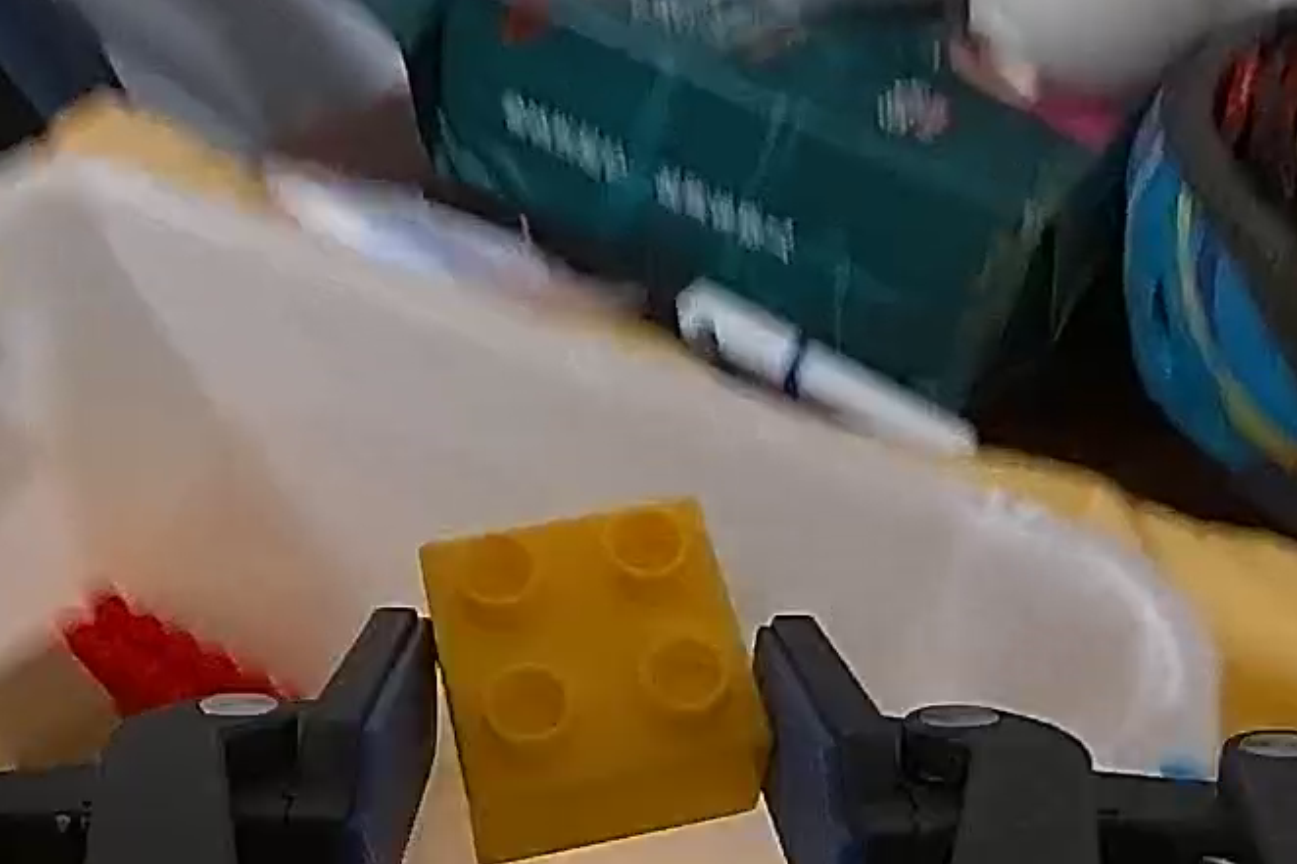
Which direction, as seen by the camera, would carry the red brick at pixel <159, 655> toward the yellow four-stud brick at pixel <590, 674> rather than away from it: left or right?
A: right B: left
A
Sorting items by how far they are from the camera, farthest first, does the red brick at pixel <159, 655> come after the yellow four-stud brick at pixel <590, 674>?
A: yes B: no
B
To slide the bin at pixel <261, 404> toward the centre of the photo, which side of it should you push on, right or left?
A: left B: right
A
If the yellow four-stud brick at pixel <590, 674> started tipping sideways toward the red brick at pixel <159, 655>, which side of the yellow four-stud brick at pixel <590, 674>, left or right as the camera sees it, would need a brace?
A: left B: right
A
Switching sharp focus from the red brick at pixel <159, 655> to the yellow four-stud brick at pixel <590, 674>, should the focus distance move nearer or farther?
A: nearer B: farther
A
